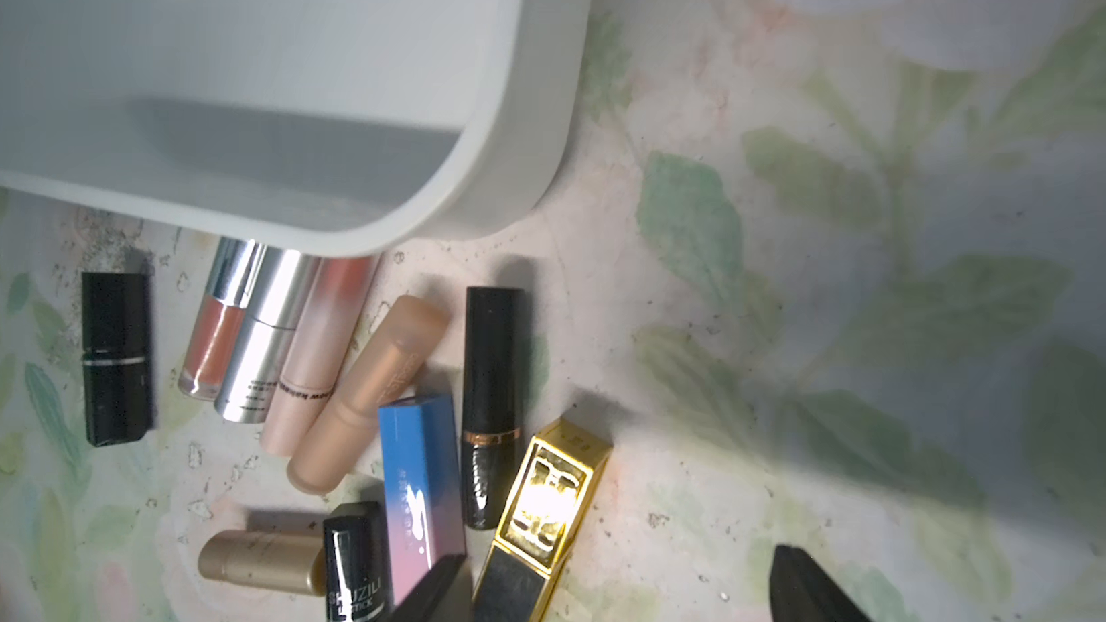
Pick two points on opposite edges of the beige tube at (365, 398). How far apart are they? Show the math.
True span ≈ 8.9 cm
Edges: (303, 491), (429, 303)
Span in the image = √((429 − 303)² + (491 − 303)²) = 226 px
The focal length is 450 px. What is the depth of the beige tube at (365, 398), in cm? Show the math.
Distance from the camera = focal length × true span / span in the image = 450 × 8.9 / 226 = 17.7 cm
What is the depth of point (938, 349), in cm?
13.3
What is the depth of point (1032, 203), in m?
0.13
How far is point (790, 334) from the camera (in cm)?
14.4
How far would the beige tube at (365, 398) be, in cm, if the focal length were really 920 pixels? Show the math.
Distance from the camera = focal length × true span / span in the image = 920 × 8.9 / 226 = 36.2 cm
